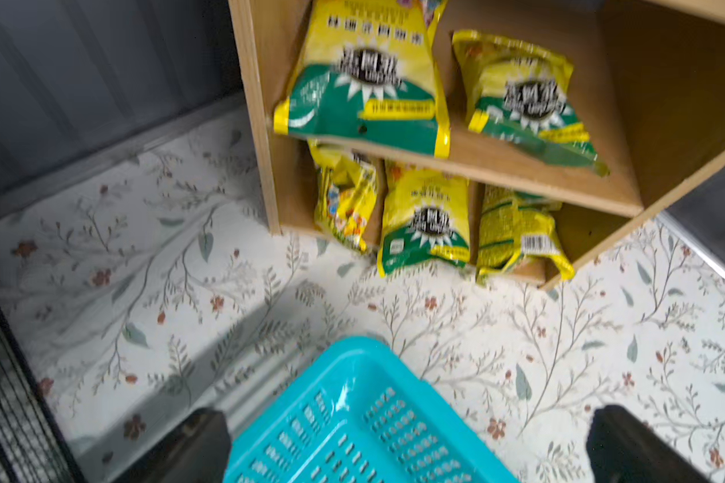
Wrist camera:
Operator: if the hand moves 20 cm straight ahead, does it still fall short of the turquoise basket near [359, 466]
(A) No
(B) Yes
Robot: (A)
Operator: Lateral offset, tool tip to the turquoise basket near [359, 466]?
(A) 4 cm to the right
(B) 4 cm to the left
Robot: (B)
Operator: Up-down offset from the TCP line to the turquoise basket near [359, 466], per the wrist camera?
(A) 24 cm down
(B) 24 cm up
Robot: (A)
